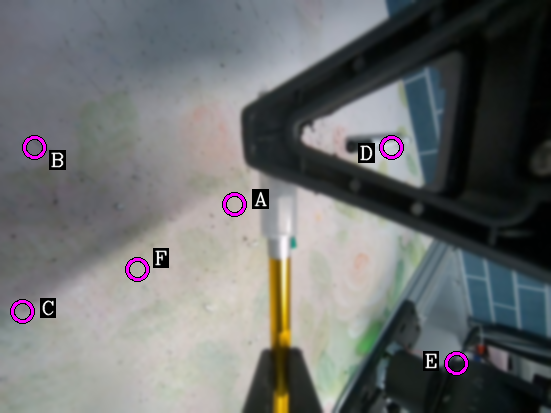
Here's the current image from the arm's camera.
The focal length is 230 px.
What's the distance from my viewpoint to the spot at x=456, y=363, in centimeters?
25.3
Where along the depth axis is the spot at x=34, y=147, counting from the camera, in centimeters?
12.2
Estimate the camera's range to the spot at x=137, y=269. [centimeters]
14.7
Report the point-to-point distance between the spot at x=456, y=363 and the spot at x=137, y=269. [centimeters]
34.2
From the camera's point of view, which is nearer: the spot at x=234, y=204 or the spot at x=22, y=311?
spot at x=22, y=311
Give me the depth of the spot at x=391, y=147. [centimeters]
30.9
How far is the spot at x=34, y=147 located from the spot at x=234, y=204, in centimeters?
11.3
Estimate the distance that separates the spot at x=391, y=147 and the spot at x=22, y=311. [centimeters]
36.3
